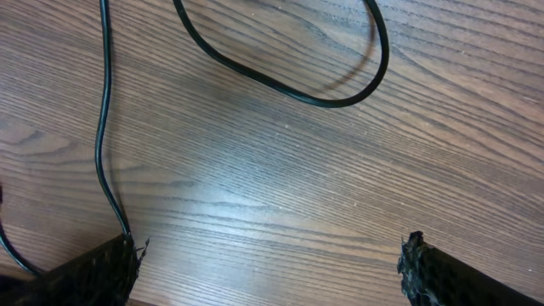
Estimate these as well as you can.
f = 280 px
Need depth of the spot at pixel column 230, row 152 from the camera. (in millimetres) Roughly 240 mm from the viewpoint.
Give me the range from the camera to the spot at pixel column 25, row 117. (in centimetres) Somewhere near 23.6 cm.
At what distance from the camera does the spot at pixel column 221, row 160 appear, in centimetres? About 24.3 cm.
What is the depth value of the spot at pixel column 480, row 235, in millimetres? The depth is 262 mm.
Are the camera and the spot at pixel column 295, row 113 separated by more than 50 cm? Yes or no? No.
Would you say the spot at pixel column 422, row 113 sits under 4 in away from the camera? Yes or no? No.
